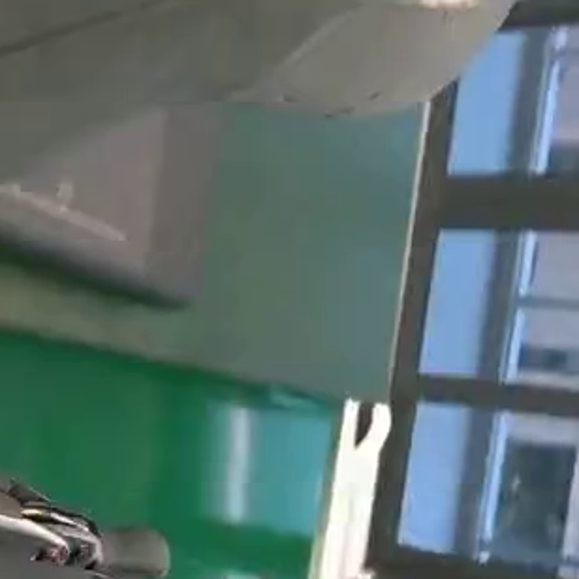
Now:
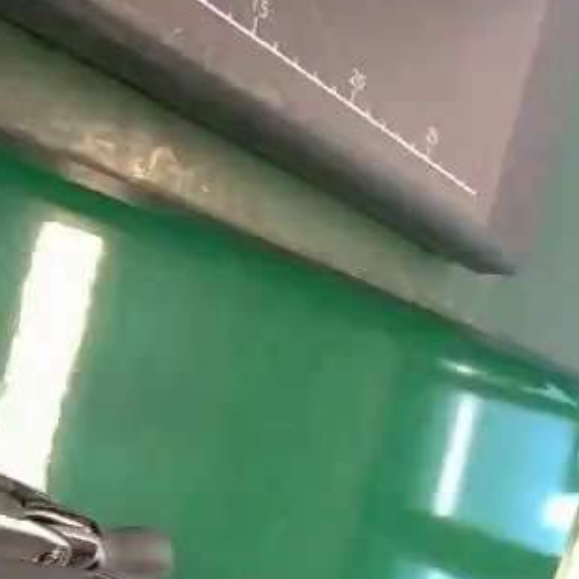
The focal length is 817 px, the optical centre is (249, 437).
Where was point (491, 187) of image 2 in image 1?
[143, 238]
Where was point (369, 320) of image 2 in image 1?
[63, 367]
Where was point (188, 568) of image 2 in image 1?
out of view
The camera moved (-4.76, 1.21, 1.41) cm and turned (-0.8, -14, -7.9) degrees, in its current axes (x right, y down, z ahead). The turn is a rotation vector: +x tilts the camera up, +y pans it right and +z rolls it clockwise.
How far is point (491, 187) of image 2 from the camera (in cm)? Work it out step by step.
Same point in image 1: (143, 238)
Lens distortion: small
With the camera's turn undone = (143, 238) rotated by (0.8, 14, 7.9) degrees = (372, 226)
Parallax in x = 372 - 491 = -119 px
Pixels from centre = 372 - 249 = 123 px
Depth = (focal length · move right - pixels from centre · move ahead) / parallax = (817 · (-4.76) - 123 · 1.41) / (-119) = (-3888.92 - 173.43) / (-119) = -4062.35 / (-119) = 34.1 cm
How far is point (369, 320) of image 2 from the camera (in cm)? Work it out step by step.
Same point in image 1: (63, 367)
Lens distortion: small
With the camera's turn undone = (63, 367) rotated by (0.8, 14, 7.9) degrees = (277, 346)
Parallax in x = 277 - 369 = -92 px
Pixels from centre = 277 - 249 = 28 px
Depth = (focal length · move right - pixels from centre · move ahead) / parallax = (817 · (-4.76) - 28 · 1.41) / (-92) = (-3888.92 - 39.48) / (-92) = -3928.4 / (-92) = 42.7 cm
